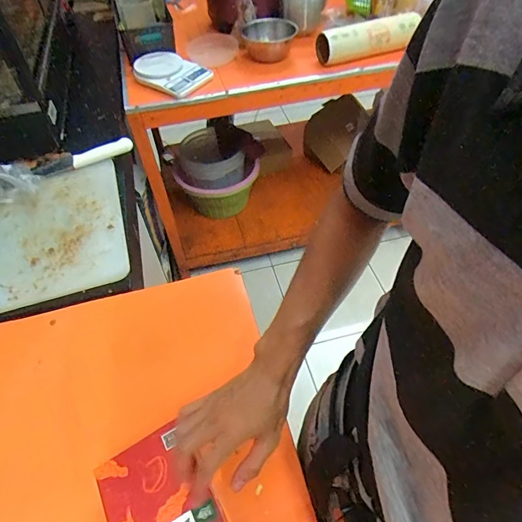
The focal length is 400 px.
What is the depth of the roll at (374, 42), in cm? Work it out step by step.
Opposite edges: (315, 49), (417, 25)
Real size ≈ 31.4 cm
Size in the image = √((417 − 315)² + (49 − 25)²) = 105 px
Depth = focal length × real size ÷ size in the image = 400 × 31.4 ÷ 105 = 119.6 cm
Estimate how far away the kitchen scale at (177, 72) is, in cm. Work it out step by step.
Opposite edges: (136, 59), (201, 86)
Real size ≈ 20.8 cm
Size in the image = √((201 − 136)² + (86 − 59)²) = 70 px
Depth = focal length × real size ÷ size in the image = 400 × 20.8 ÷ 70 = 118.9 cm
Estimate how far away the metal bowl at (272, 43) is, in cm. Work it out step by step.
Opposite edges: (241, 34), (297, 34)
Real size ≈ 17.5 cm
Size in the image = 297 − 241 = 56 px
Depth = focal length × real size ÷ size in the image = 400 × 17.5 ÷ 56 = 125.0 cm
